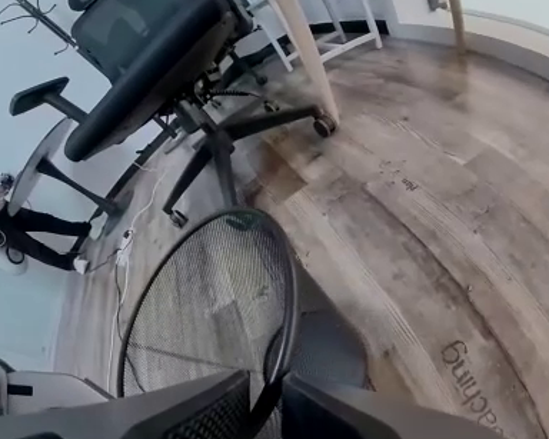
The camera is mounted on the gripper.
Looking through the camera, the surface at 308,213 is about 21 in away.
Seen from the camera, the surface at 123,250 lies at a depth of 38 in.
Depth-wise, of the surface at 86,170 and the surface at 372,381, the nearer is the surface at 372,381.
